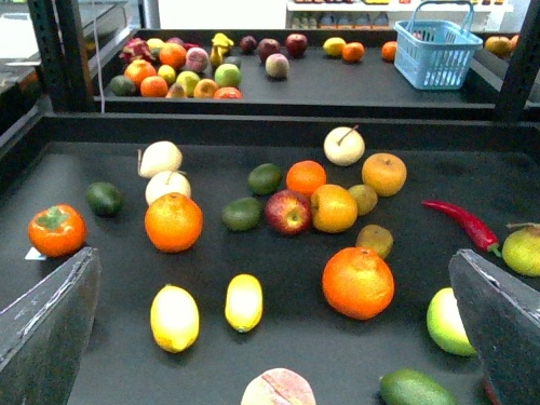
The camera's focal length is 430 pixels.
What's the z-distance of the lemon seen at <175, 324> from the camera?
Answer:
55 cm.
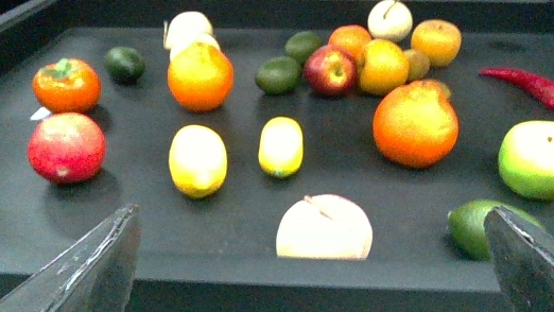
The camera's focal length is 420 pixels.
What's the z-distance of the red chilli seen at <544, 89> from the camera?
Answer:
66 cm.
